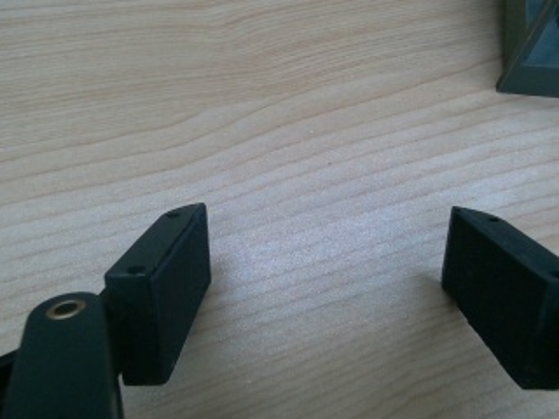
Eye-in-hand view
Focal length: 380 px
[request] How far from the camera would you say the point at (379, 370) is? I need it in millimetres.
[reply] About 99 mm
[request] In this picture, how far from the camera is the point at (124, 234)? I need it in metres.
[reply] About 0.117 m
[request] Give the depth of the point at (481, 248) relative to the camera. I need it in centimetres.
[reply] About 7.9 cm
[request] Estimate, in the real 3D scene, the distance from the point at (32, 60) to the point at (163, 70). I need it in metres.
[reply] About 0.053 m
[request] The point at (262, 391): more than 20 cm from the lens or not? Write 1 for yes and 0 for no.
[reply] 0
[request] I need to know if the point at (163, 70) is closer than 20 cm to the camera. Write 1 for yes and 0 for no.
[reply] 1
